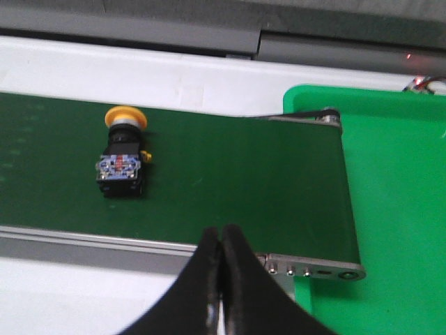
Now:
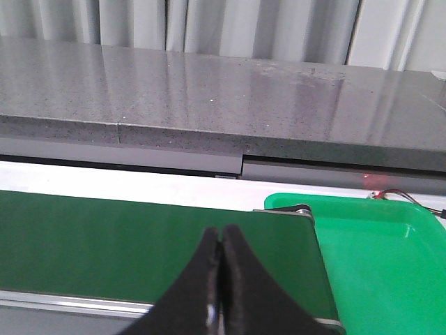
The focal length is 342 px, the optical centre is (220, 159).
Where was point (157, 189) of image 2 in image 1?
[156, 74]
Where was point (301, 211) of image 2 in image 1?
[328, 118]
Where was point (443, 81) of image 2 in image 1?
out of view
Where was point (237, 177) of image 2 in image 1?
[252, 57]
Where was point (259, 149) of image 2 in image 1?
[282, 23]
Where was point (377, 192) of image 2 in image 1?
[420, 80]
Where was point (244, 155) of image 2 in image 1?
[262, 31]
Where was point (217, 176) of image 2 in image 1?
[227, 56]
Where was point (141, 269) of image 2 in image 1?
[135, 196]
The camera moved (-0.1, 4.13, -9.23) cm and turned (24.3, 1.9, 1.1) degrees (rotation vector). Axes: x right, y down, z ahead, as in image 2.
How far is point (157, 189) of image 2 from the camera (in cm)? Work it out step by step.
In image 1: (156, 74)
Lens distortion: small
Corrected for the turn = (156, 74) rotated by (-24.3, -1.9, -1.1) degrees = (145, 223)
Shift in y = 223 - 189 = 34 px
Pixels from centre = 223 - 159 = 64 px
Depth = (focal length × move down - pixels from centre × move ahead) / shift = (342 × 4.13 - 64 × (-9.23)) / 34 = (1412.46 - (-590.72)) / 34 = 2003.18 / 34 = 58.9 cm
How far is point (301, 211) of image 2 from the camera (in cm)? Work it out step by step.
In image 1: (328, 118)
Lens distortion: small
Corrected for the turn = (328, 118) rotated by (-24.3, -1.9, -1.1) degrees = (320, 264)
Shift in y = 264 - 211 = 53 px
Pixels from centre = 264 - 159 = 105 px
Depth = (focal length × move down - pixels from centre × move ahead) / shift = (342 × 4.13 - 105 × (-9.23)) / 53 = (1412.46 - (-969.15)) / 53 = 2381.61 / 53 = 44.9 cm
